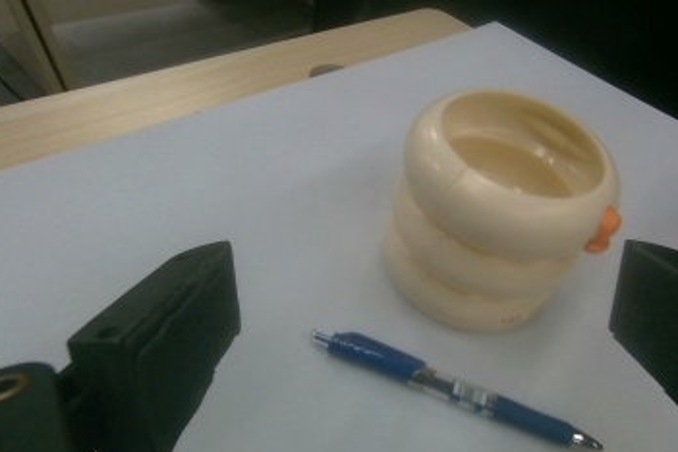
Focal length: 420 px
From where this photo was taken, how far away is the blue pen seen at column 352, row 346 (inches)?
About 8.2 in.
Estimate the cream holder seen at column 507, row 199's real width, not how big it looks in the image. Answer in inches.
About 3.9 in.
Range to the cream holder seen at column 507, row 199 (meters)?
About 0.166 m.
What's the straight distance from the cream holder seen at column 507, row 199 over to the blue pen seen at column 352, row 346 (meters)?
About 0.104 m.
